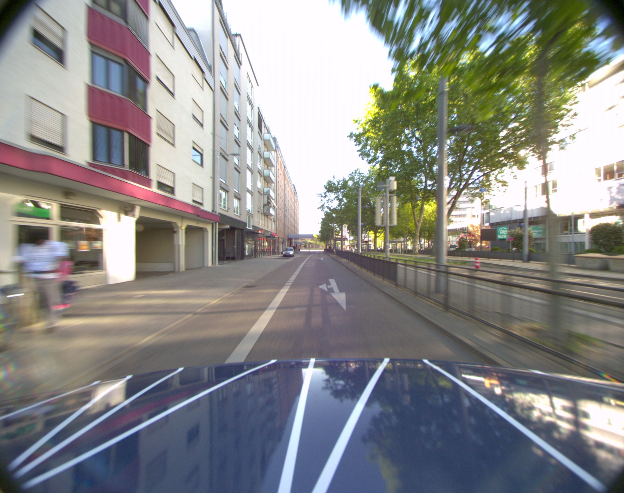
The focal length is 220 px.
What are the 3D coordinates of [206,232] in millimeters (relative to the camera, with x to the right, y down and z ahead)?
(-7964, -1256, 16351)

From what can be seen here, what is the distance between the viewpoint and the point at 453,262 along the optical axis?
1984 centimetres

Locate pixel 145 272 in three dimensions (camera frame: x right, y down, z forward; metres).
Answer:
(-10.13, 1.44, 13.20)

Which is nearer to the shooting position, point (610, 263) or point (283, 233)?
point (610, 263)

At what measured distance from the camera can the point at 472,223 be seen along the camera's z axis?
78732 mm

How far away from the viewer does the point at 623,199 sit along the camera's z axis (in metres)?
28.3

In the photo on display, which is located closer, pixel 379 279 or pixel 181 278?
pixel 379 279

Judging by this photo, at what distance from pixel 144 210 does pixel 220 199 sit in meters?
8.43

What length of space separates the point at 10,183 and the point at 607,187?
178 ft

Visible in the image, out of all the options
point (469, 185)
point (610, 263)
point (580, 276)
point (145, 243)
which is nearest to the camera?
point (580, 276)

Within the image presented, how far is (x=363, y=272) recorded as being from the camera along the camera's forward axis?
11.8 meters

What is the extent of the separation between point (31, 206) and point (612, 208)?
54.4m

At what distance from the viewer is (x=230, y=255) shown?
25013mm

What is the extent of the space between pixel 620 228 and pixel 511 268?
71.8 ft

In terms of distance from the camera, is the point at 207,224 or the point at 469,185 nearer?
the point at 207,224

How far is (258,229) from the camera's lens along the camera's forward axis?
3107 cm

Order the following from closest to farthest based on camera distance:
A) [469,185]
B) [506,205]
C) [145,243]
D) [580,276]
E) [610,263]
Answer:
[580,276], [610,263], [145,243], [469,185], [506,205]

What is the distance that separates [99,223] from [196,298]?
20.8 ft

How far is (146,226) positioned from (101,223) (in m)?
6.35

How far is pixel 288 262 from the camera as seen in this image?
24045mm

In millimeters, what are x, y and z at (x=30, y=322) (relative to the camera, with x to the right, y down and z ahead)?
(-4937, 1281, 3832)

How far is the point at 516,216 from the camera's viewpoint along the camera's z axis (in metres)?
43.5

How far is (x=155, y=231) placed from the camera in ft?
54.7
